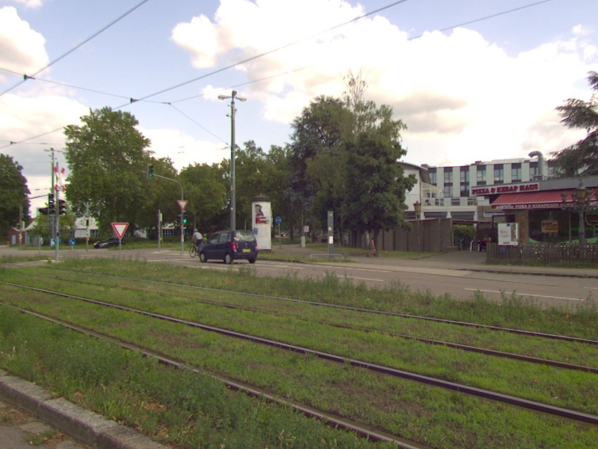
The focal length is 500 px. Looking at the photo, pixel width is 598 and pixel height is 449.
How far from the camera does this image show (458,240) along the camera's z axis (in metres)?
32.4

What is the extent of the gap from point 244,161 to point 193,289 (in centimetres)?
4772

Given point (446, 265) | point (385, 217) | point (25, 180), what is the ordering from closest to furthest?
point (446, 265) → point (385, 217) → point (25, 180)

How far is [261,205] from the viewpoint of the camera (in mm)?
37408

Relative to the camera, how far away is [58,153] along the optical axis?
60309mm

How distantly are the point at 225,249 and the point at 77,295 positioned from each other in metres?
12.4

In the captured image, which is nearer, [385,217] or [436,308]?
[436,308]

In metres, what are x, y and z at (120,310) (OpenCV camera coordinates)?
(-3.46, 1.62, 9.76)

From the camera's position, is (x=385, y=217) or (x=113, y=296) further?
(x=385, y=217)

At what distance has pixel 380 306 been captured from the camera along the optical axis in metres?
9.61

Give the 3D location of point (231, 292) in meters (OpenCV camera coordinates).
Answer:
(-1.70, 1.65, 12.50)

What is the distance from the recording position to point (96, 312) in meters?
9.65

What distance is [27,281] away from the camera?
16346mm

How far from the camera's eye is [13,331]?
7413 mm

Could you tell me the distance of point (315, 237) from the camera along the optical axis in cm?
7231

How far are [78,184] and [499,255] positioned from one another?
5447 cm

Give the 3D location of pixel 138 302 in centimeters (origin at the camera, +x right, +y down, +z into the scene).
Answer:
(-336, 159, 1053)

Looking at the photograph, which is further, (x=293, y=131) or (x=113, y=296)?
(x=293, y=131)

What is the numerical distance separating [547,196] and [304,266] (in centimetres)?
1315

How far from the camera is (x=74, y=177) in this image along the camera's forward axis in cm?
6661

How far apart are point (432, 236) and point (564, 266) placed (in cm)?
1325

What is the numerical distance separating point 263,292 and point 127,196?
185ft

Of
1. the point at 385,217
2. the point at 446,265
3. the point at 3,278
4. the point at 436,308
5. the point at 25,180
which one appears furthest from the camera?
the point at 25,180
